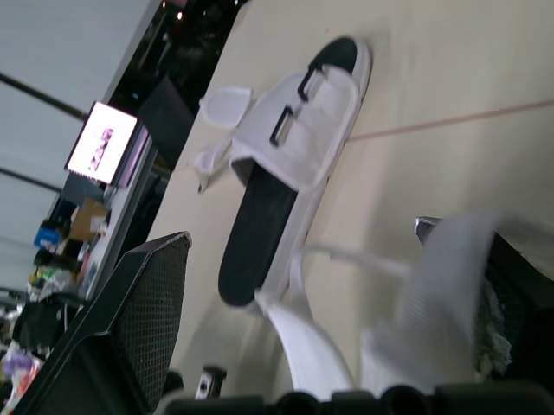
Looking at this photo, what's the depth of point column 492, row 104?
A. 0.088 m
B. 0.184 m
B.
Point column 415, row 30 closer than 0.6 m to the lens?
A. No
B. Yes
B.
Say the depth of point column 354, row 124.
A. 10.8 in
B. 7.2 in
A.
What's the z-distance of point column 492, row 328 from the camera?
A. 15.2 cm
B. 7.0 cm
B.
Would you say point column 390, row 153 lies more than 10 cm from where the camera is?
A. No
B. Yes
B.
